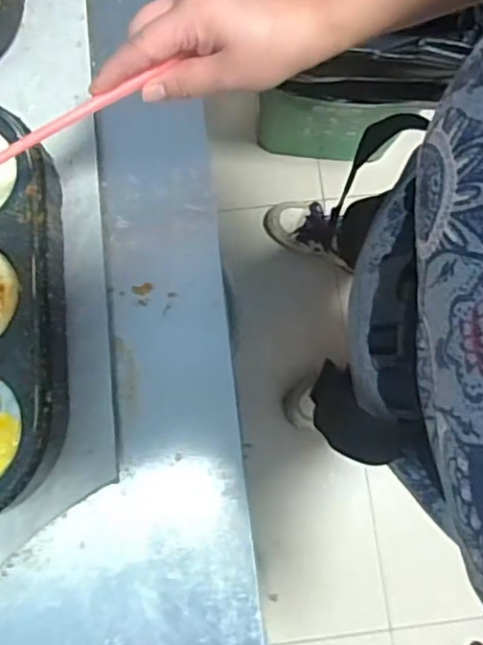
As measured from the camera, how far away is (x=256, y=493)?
128.0 centimetres

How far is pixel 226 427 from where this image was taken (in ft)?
1.75

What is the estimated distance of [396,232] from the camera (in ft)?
1.23

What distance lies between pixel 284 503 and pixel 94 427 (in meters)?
0.84

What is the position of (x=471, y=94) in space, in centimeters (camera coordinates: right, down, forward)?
(8.5, -8.5, 23.7)

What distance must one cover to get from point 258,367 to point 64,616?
768 mm

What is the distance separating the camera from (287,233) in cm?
128.7

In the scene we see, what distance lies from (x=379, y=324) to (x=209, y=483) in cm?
23.3

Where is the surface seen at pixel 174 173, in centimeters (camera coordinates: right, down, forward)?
(-5.6, -12.8, 55.0)

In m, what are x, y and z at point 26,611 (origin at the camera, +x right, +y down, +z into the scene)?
(-0.155, 0.203, 0.512)

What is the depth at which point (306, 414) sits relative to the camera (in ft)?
4.14

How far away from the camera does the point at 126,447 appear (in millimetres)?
525

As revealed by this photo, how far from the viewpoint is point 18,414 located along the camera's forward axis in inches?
17.61

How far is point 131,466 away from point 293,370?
2.489ft

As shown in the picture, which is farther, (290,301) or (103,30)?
(290,301)

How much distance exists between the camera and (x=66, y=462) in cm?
50.5

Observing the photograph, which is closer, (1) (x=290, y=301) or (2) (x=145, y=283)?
(2) (x=145, y=283)

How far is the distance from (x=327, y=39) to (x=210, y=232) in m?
0.22

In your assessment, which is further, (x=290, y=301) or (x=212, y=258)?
(x=290, y=301)

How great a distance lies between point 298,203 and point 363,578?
27.60 inches

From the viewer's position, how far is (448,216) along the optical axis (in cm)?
24.5
